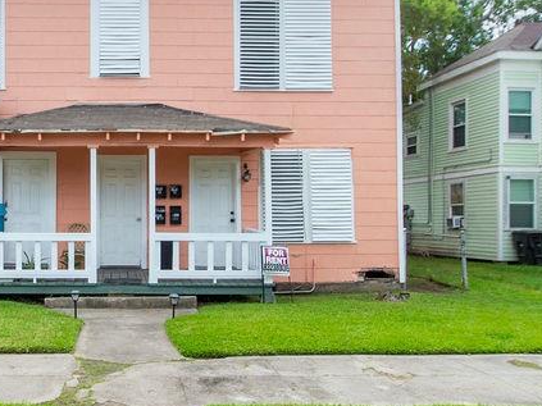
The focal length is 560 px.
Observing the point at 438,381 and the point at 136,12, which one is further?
the point at 136,12

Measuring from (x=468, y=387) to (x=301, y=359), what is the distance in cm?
147

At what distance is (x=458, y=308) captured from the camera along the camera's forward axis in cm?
950

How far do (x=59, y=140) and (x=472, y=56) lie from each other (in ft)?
46.2

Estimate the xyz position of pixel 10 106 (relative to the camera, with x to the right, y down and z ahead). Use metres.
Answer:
(-4.84, -1.81, 9.52)

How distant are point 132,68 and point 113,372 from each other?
265 inches

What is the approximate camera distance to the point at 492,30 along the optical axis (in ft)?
87.3

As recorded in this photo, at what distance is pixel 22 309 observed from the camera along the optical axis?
771 cm

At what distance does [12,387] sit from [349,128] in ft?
27.6

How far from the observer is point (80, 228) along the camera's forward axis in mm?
9846

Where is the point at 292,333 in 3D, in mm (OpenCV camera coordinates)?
(173, 1525, 6891)

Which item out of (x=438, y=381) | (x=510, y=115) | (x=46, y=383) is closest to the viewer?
(x=46, y=383)

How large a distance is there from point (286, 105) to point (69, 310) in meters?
5.64

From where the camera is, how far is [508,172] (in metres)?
17.4

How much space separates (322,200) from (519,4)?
20021 mm

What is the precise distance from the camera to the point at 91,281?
28.2 feet

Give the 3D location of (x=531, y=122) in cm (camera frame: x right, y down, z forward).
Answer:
(681, -229, 1780)

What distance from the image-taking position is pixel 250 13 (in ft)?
35.8

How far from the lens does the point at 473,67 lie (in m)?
17.8

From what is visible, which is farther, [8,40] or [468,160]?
[468,160]

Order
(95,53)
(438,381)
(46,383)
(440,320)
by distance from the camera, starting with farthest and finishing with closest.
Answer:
(95,53)
(440,320)
(438,381)
(46,383)

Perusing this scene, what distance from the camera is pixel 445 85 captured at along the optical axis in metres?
19.3

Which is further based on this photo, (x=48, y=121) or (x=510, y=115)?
(x=510, y=115)
